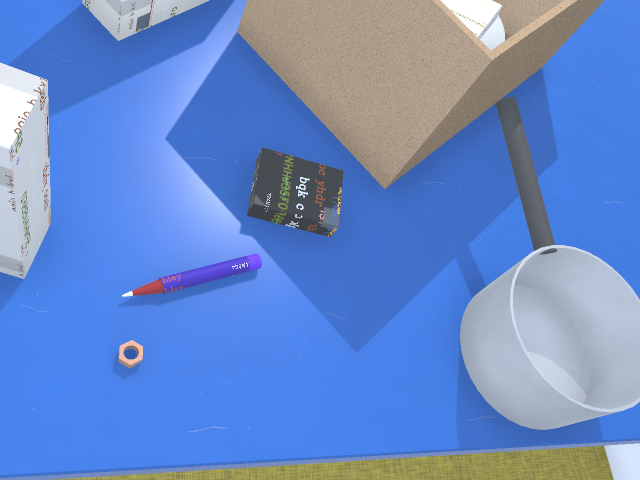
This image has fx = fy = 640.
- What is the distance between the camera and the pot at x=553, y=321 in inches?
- 28.7 inches
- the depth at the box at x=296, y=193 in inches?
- 26.0 inches
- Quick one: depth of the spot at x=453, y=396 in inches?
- 25.5 inches
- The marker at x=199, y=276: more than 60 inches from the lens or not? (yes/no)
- No
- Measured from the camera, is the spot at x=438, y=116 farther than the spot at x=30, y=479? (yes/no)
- Yes
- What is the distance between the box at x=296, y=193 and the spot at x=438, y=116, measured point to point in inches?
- 6.3 inches
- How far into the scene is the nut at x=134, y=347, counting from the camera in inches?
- 21.8 inches
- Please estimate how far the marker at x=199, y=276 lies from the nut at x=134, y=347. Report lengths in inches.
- 3.4 inches
